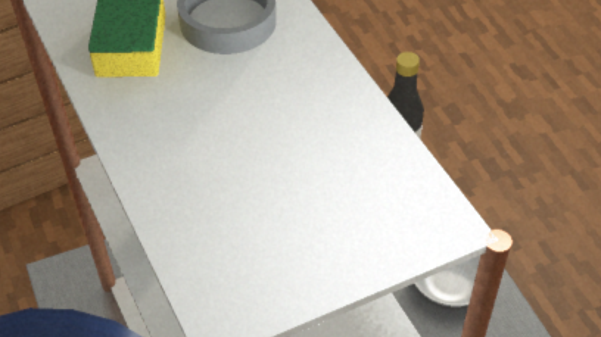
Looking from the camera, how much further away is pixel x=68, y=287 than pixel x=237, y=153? The depth gap between pixel x=237, y=153 and the farther pixel x=68, y=287 is 0.53 metres.
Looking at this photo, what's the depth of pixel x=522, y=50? Relative to the camera, pixel x=522, y=50 sits at a depth of 2.75 metres.
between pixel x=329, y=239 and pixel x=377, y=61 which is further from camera From the camera's viewpoint, the farther of pixel x=329, y=239 and pixel x=377, y=61 is pixel x=377, y=61.
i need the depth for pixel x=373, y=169 In camera coordinates, pixel x=373, y=169 has a depth of 0.76 metres.
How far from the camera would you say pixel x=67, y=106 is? Pixel x=67, y=106 is at a depth of 2.25 metres.
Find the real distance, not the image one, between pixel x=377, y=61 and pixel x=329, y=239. The distance separating pixel x=377, y=61 and pixel x=329, y=239 is roughly 2.05 metres.
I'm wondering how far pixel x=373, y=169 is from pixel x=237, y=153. The distance of pixel x=237, y=153 from pixel x=373, y=169 is about 0.11 metres.
